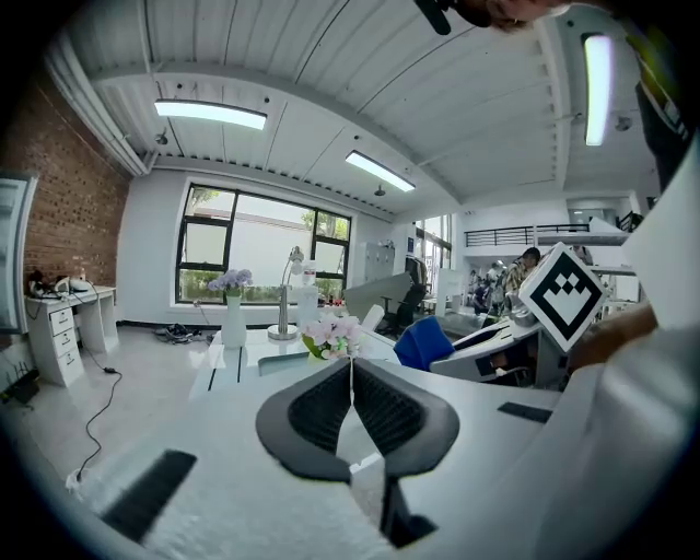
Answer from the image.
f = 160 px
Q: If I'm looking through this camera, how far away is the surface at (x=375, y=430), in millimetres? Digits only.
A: 77
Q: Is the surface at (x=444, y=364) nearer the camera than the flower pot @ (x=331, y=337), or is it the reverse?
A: surface at (x=444, y=364)
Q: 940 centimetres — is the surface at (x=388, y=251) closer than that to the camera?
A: Yep.
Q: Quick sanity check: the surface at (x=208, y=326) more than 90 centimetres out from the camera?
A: Yep.
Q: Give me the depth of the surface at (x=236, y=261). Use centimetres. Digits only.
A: 281.9
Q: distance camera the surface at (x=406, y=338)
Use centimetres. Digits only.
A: 20.6
